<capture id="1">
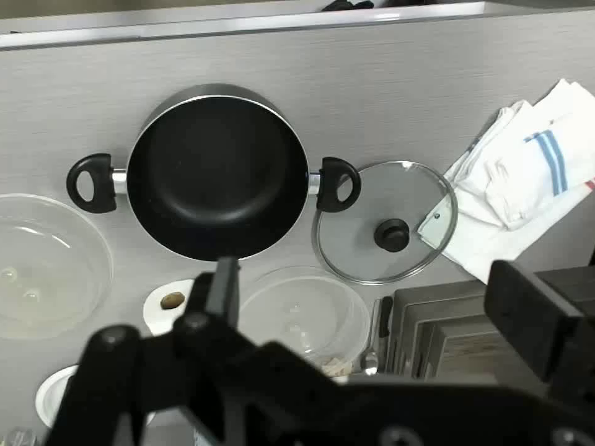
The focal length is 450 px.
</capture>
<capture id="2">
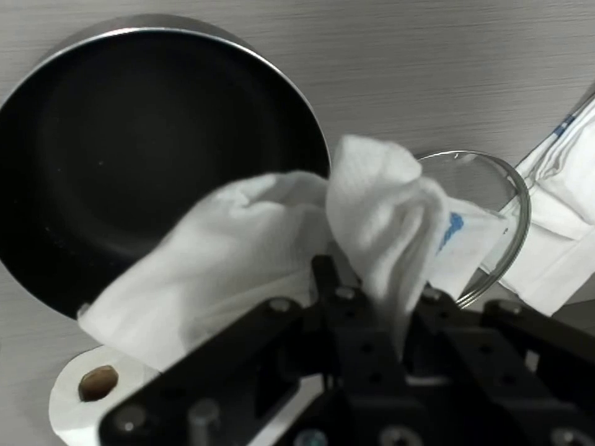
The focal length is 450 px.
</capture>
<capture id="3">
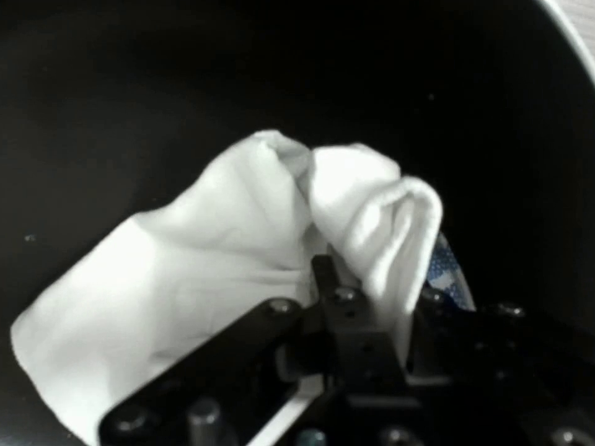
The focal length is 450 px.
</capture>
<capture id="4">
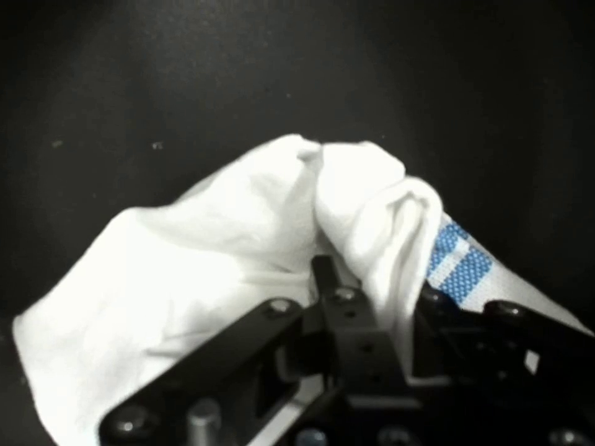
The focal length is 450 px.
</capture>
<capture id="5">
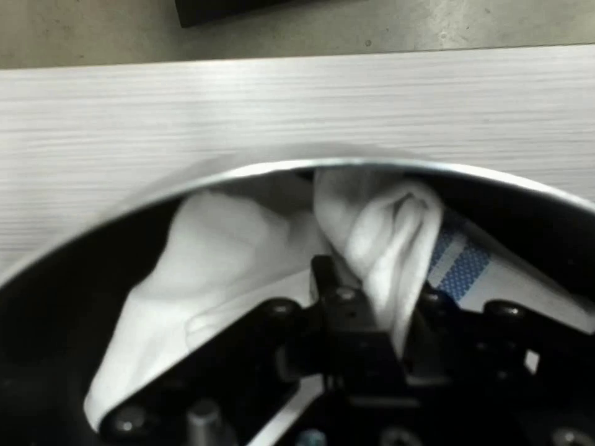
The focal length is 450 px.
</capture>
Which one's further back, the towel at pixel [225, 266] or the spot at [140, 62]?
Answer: the spot at [140, 62]
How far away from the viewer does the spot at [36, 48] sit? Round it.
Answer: 98 cm
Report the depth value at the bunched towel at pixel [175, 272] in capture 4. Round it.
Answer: 18 cm
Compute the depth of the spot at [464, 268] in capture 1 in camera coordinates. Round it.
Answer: 89 cm
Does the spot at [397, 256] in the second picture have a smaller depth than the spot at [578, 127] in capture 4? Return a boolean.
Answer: true
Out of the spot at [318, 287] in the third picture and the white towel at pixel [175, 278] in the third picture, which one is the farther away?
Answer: the white towel at pixel [175, 278] in the third picture
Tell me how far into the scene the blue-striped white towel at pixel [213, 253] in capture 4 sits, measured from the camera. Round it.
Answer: 18 cm
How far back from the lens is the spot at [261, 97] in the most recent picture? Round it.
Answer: 19 cm
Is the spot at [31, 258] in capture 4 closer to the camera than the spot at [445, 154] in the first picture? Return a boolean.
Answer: true
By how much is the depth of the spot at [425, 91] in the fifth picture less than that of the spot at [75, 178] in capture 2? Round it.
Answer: 21 cm
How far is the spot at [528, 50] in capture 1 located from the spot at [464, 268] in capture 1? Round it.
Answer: 40 cm
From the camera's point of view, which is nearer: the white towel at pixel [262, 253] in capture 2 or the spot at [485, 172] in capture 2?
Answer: the white towel at pixel [262, 253] in capture 2
